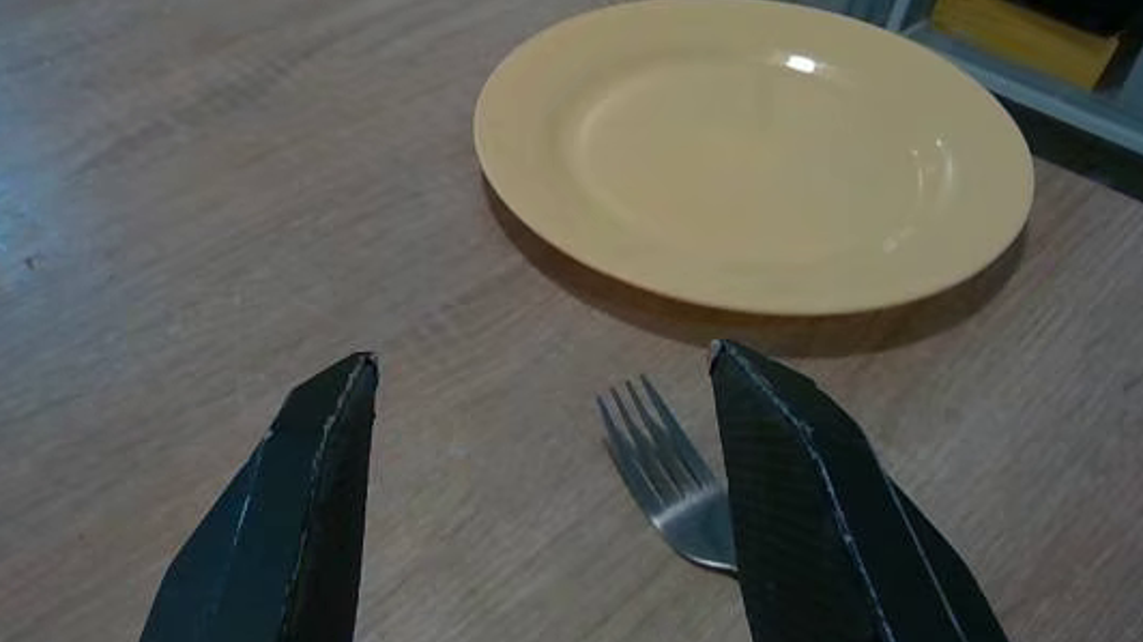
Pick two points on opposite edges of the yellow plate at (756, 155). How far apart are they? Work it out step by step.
Physical span ≈ 20.1 cm
Opposite edges: (474, 120), (1033, 190)
Span in the image = √((1033 − 474)² + (190 − 120)²) = 563 px
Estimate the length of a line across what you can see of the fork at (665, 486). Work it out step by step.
Physical span ≈ 2.2 cm
Opposite edges: (639, 505), (704, 460)
Span in the image = √((704 − 639)² + (505 − 460)²) = 79 px
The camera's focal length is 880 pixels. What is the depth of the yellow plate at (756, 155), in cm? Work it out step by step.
Depth = focal length × physical span / span in the image = 880 × 20.1 / 563 = 31.4 cm
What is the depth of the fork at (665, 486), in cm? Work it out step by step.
Depth = focal length × physical span / span in the image = 880 × 2.2 / 79 = 24.5 cm
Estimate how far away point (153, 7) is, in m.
0.46
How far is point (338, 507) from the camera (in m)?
0.08
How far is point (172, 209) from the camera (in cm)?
33.3
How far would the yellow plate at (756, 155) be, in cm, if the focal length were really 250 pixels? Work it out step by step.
Depth = focal length × physical span / span in the image = 250 × 20.1 / 563 = 8.9 cm
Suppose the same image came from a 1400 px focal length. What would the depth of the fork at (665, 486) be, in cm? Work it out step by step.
Depth = focal length × physical span / span in the image = 1400 × 2.2 / 79 = 39.0 cm
